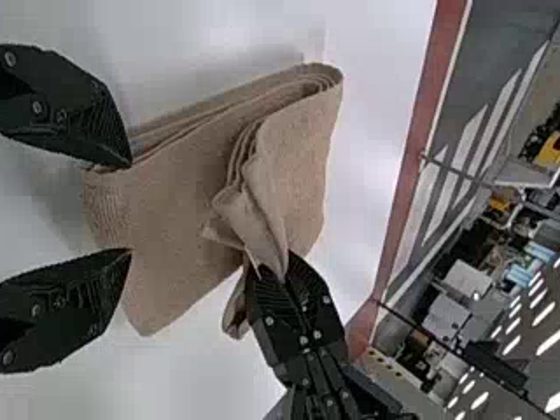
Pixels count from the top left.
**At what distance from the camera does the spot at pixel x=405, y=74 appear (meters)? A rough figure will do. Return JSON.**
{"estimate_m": 0.48}

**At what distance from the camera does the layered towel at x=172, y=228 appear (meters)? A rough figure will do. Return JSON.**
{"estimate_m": 0.27}

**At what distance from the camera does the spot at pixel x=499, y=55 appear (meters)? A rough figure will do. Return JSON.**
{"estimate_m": 3.73}

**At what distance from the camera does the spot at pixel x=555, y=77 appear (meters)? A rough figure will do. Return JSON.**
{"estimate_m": 6.62}

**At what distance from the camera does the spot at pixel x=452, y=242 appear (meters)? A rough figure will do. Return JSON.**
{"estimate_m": 7.71}

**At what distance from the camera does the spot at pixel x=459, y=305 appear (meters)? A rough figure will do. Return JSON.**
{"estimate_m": 8.22}

